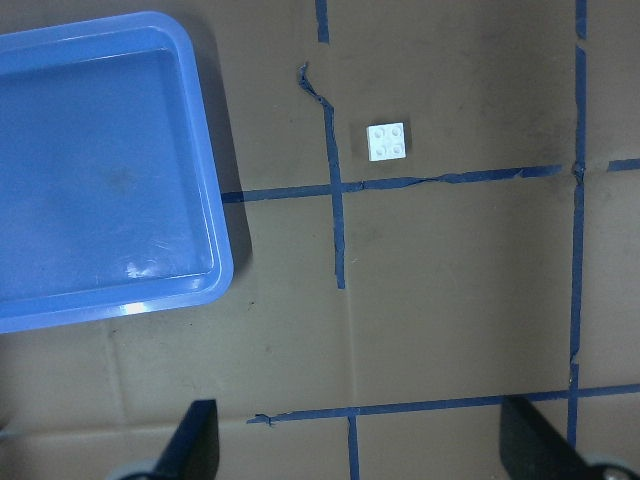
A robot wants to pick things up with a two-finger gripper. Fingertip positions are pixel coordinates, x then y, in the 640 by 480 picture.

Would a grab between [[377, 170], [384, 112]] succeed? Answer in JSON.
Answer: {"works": true}

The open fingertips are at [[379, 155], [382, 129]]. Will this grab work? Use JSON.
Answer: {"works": false, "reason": "too_narrow"}

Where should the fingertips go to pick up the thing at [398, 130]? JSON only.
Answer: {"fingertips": [[356, 144], [413, 140]]}

